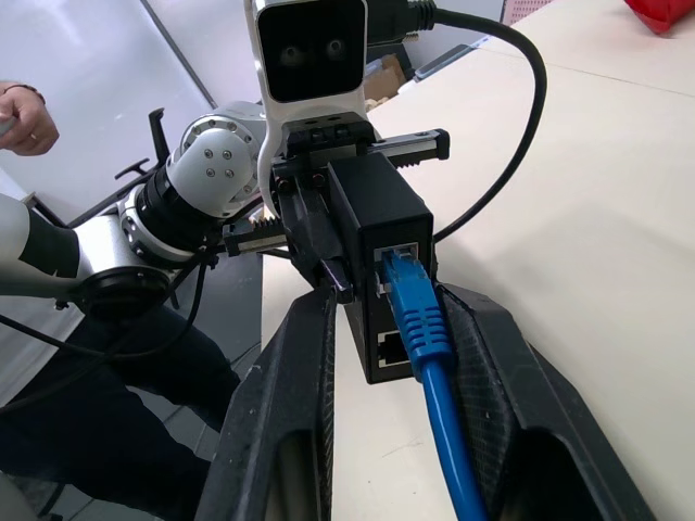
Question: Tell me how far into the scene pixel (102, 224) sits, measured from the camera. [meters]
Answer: 0.299 m

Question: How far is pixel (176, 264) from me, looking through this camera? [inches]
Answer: 12.0 in

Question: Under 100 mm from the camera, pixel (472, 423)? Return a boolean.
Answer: True

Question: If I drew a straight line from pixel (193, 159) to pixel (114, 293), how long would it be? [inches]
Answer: 4.5 in

